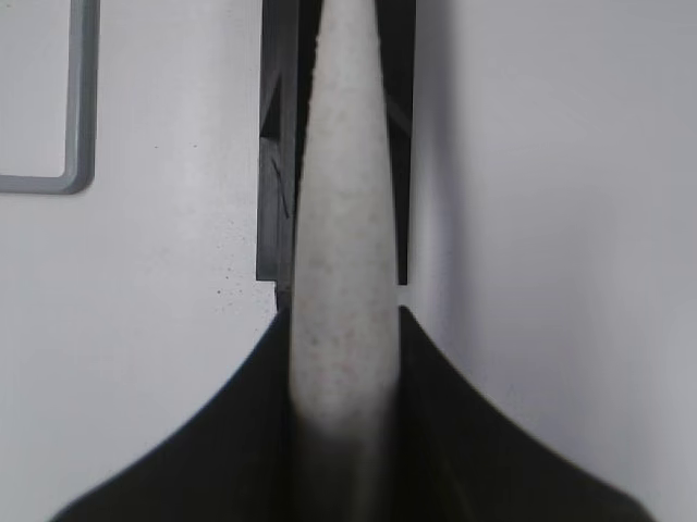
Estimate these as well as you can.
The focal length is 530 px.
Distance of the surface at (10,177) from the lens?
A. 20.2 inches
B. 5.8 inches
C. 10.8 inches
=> C
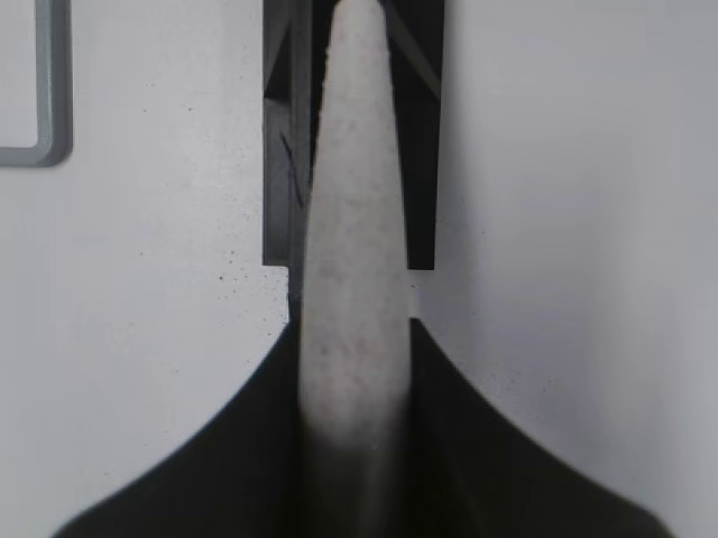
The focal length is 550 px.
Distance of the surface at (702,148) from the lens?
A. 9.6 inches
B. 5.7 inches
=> A
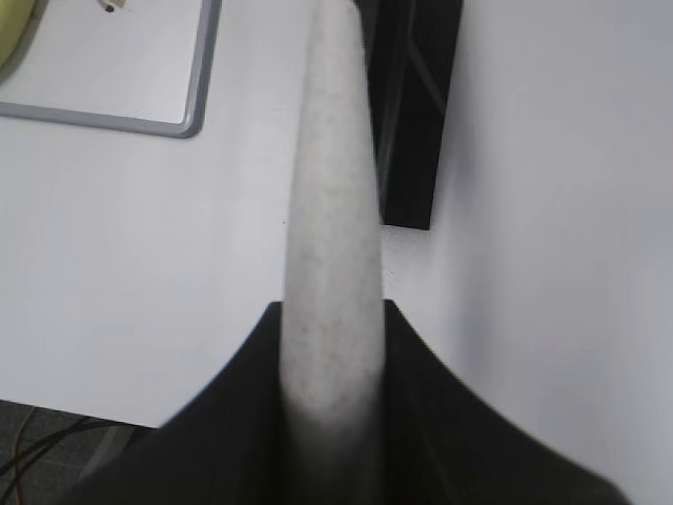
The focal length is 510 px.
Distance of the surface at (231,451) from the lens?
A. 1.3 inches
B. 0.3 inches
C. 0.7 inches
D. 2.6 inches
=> D
